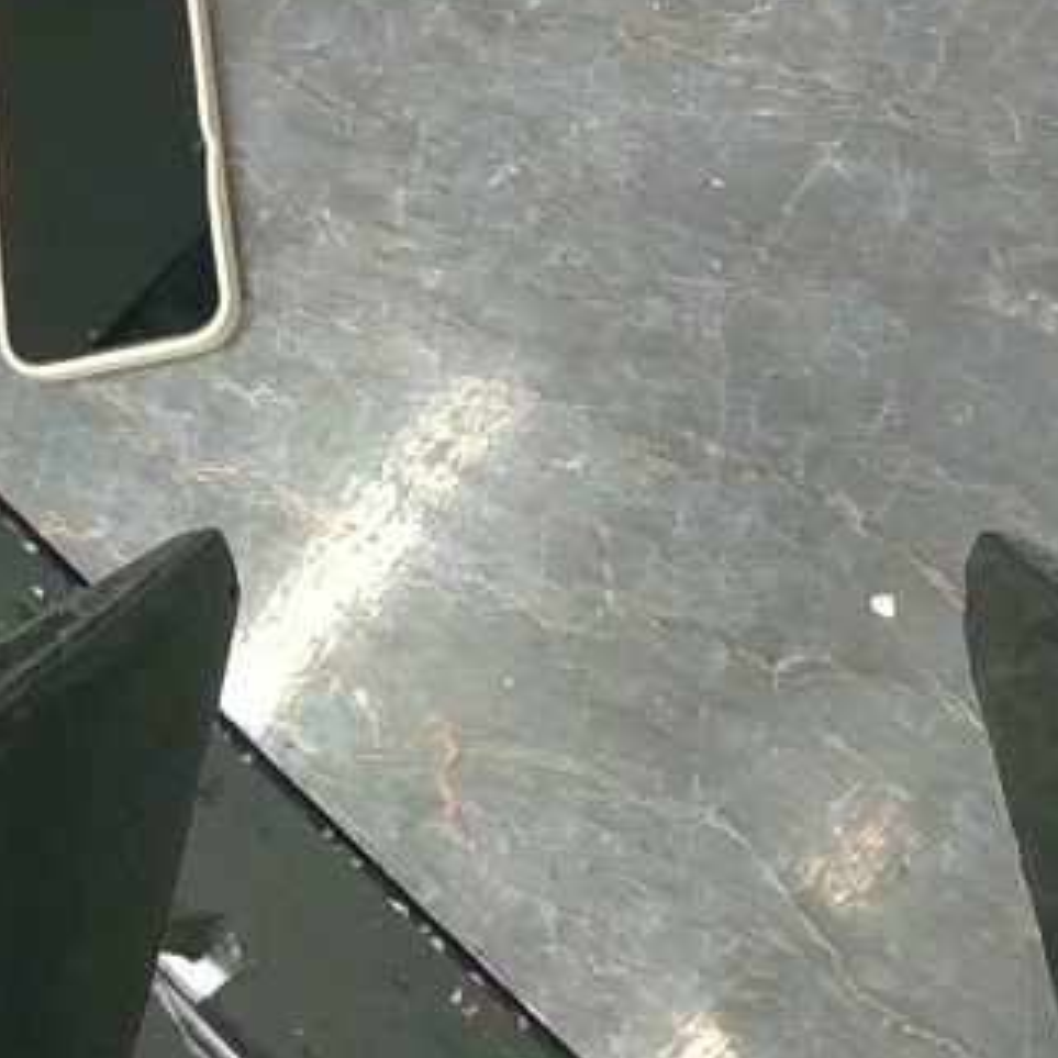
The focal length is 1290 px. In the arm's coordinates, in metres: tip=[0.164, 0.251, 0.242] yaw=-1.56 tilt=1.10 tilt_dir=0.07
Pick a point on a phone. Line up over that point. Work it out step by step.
Phone: at (97, 74)
Spot straight below the gripper: (695, 635)
Offset right in the image ~ -0.188 m
Offset up in the image ~ 0.178 m
Image right, in the arm's axes = (cos(yaw), sin(yaw)) = (cos(-1.56), sin(-1.56)) = (0.011, -1.000)
Image up, in the arm's axes = (-sin(yaw), cos(yaw)) = (1.000, 0.011)
Move = offset right * image right + offset up * image up = -0.188 * (0.011, -1.000) + 0.178 * (1.000, 0.011) = (0.176, 0.190) m
Goal = tip + move = (0.164, 0.251) + (0.176, 0.190) = (0.340, 0.441) m
Distance to move = sqrt(0.176**2 + 0.190**2) = 0.259 m
Lined up to begin with (within 0.02 m)? 0.259 >= 0.02, so no
